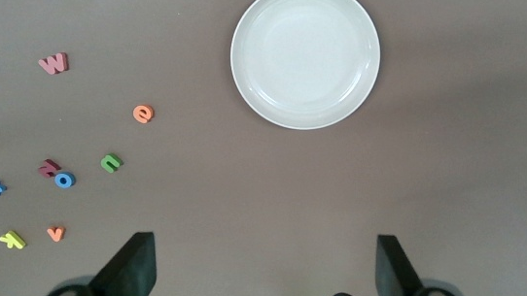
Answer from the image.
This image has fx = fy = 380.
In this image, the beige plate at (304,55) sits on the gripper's right.
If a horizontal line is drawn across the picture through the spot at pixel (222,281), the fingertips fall above it.
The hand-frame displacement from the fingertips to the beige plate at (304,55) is 2.9 cm to the right, 8.8 cm up and 36.6 cm forward.
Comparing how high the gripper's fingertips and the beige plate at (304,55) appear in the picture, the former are lower.
